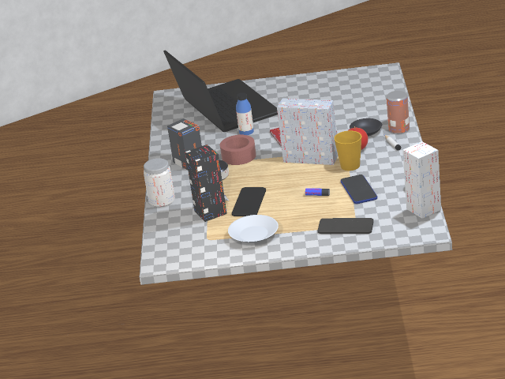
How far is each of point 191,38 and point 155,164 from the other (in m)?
2.939

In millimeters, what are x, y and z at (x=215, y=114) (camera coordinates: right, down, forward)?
(-120, -239, 4388)

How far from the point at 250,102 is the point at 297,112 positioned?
1.605 ft

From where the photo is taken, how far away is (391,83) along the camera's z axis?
15.056 feet

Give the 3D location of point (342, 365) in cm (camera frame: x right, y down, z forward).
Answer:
(30.6, 59.4, 463.4)

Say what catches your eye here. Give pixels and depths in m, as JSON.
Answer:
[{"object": "jar", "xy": [158, 182], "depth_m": 4.003}, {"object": "cup", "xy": [349, 149], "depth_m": 4.062}]

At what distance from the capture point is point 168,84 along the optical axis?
6.711 m

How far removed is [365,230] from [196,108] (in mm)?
1006

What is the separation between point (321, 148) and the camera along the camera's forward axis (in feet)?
13.557

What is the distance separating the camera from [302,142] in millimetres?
4142

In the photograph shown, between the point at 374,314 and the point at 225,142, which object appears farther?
the point at 374,314

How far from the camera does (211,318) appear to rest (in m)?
4.957

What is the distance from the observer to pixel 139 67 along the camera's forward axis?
22.253ft

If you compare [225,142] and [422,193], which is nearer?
[422,193]

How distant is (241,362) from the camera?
4713mm

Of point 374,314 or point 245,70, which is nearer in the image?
point 374,314

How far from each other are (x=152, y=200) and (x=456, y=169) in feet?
6.579

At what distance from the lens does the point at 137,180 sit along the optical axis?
5911 millimetres
